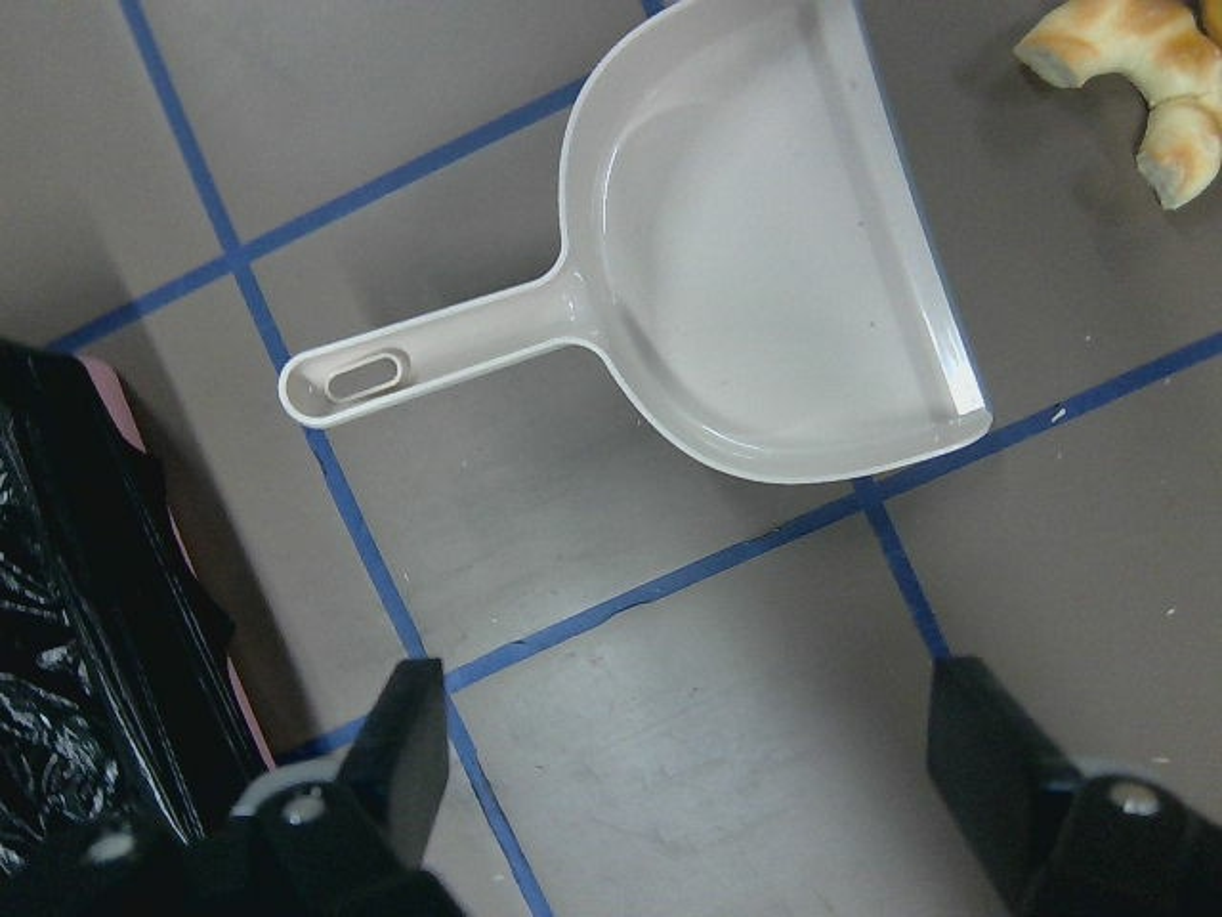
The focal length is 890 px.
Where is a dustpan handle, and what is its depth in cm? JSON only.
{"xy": [354, 377], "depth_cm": 36.1}
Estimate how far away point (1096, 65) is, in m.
0.397
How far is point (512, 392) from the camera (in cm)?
44.3
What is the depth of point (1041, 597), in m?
0.434
